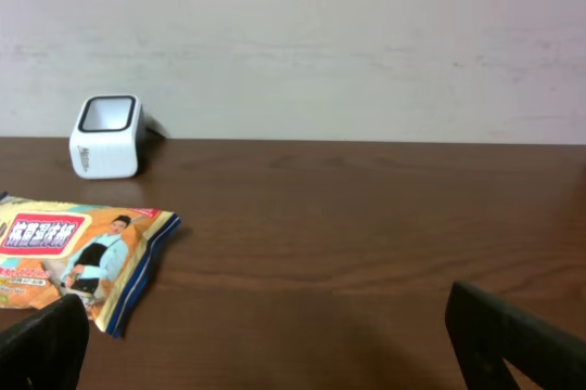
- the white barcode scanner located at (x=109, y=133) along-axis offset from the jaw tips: 38.8cm
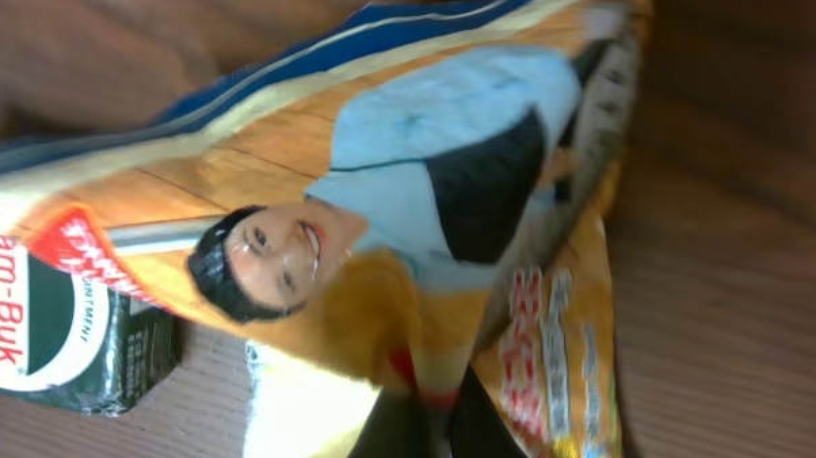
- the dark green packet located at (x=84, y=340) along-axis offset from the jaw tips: 2.0cm
